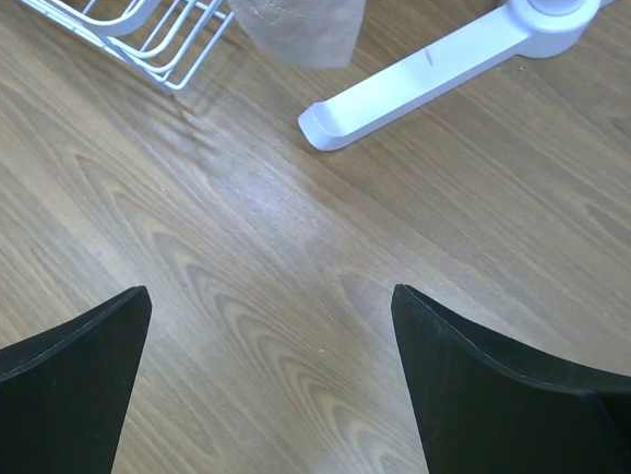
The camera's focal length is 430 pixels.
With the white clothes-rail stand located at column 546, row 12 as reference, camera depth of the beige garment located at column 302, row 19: closer.
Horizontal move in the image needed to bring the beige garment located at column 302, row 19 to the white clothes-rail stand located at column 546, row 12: right.
